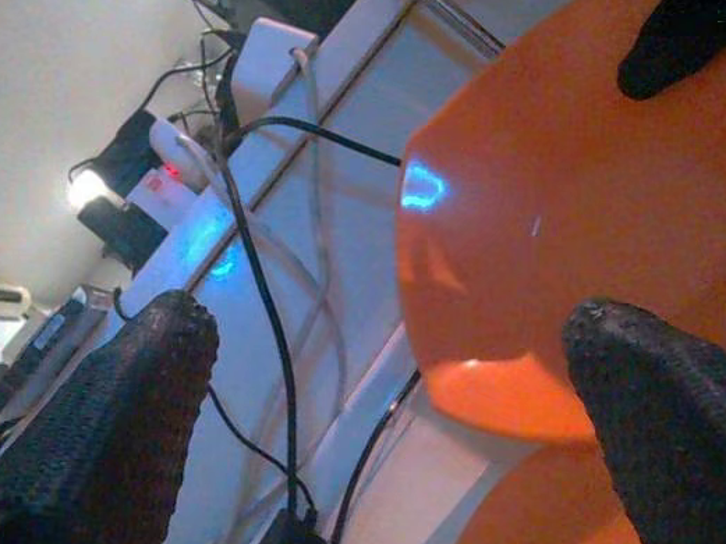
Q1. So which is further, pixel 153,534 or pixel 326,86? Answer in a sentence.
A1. Pixel 326,86 is the more distant one.

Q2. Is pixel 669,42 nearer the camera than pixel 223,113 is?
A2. yes

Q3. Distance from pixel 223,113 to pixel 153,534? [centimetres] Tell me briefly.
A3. Straight line: 45.4 centimetres.

